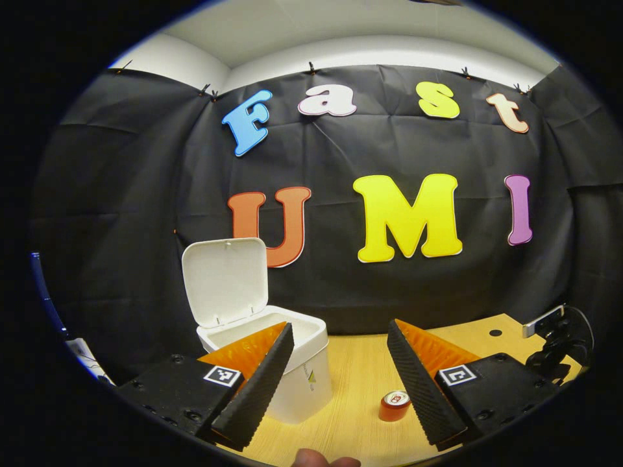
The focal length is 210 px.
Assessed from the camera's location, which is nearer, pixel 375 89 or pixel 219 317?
pixel 219 317

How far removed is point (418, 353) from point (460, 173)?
68.4cm

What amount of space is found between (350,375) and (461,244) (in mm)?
569

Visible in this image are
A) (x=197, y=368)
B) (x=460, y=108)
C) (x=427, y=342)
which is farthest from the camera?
(x=460, y=108)

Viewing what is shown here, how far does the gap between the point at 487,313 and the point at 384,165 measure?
29.49 inches

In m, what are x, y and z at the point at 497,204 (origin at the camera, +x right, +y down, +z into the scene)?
(0.604, -0.118, 0.474)

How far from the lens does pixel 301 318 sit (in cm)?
38.4

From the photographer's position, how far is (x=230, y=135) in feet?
2.42

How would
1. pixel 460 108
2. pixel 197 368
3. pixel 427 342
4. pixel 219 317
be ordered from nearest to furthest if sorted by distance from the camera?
1. pixel 197 368
2. pixel 427 342
3. pixel 219 317
4. pixel 460 108

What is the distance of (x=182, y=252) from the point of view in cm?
74.2

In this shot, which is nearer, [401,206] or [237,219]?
[401,206]

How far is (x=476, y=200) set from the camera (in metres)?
0.50

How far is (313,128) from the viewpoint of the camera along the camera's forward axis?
0.66 meters

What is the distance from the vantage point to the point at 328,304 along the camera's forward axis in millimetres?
632

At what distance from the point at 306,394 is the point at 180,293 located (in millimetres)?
683

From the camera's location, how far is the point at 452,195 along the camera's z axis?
53.1 centimetres

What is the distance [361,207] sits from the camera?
0.60m

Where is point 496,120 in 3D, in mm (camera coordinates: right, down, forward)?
(705, -540, 456)

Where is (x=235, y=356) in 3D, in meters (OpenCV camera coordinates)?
(-0.046, 0.076, 0.091)

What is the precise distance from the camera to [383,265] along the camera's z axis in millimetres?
584

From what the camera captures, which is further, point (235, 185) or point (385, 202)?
point (235, 185)

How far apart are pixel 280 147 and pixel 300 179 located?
170 mm

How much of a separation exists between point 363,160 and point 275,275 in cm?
50.9
